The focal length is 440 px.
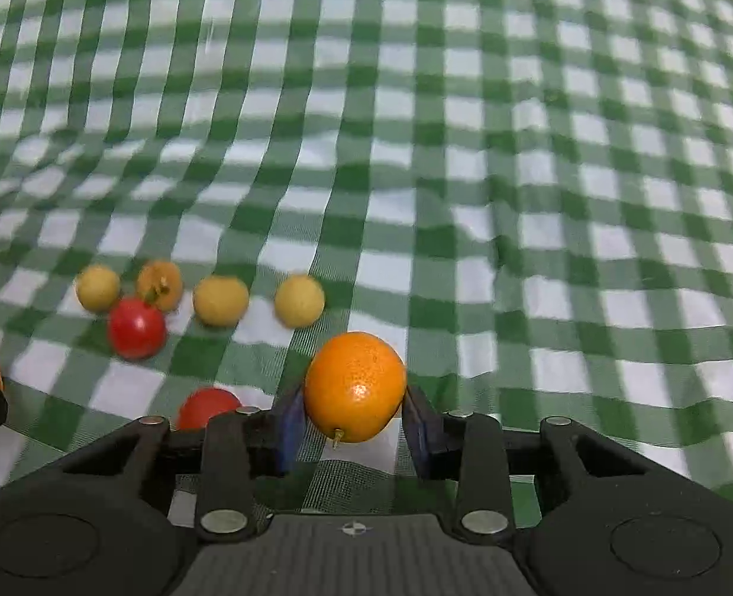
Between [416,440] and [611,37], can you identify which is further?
[611,37]

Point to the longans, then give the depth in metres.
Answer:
(220, 300), 0.215 metres

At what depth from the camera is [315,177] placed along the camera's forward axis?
323 mm

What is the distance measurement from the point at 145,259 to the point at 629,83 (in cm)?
44.5

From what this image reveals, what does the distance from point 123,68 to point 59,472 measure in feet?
1.47

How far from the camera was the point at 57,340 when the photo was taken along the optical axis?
0.20 metres

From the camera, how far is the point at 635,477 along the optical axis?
62mm

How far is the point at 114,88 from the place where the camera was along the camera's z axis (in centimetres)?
36.4

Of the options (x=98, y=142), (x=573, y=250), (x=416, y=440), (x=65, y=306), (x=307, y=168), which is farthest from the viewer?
(x=98, y=142)

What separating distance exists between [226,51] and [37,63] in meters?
0.24

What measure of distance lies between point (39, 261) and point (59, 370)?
11.0cm

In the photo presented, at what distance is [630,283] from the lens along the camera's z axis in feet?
0.87

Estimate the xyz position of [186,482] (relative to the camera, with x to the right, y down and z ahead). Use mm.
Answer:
(-68, 70, 148)

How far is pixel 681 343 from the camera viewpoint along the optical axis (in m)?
0.23

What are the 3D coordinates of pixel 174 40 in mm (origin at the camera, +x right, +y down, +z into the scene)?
(-193, -259, 361)

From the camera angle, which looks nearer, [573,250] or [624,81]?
[573,250]

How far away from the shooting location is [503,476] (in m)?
0.07

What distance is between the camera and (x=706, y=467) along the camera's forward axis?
6.52 inches
